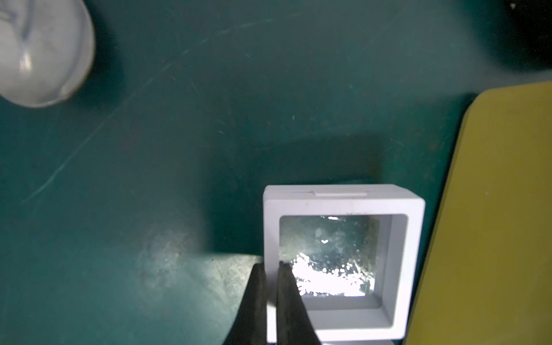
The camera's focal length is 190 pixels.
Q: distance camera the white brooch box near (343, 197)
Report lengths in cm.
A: ~8.0 cm.
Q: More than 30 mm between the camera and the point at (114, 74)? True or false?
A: True.
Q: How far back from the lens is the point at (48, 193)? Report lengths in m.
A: ~0.080 m.
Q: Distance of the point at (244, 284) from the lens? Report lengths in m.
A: ~0.103 m.
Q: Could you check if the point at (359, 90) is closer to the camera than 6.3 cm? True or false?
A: False.
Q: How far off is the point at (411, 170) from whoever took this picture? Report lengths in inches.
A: ~4.3 in.
